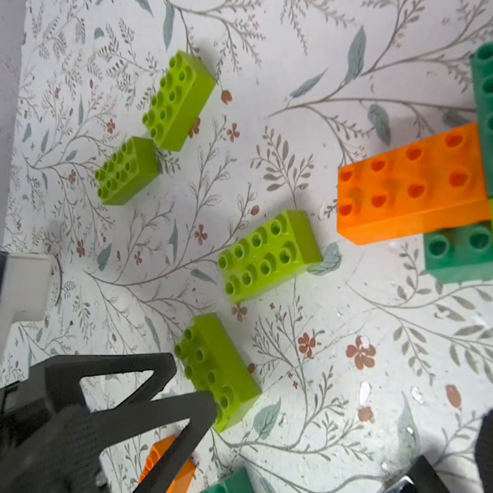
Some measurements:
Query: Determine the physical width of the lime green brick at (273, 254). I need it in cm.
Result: around 3.3 cm
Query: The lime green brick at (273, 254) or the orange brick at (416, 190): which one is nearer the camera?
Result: the orange brick
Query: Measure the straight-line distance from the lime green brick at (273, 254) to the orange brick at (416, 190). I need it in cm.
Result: around 9.9 cm
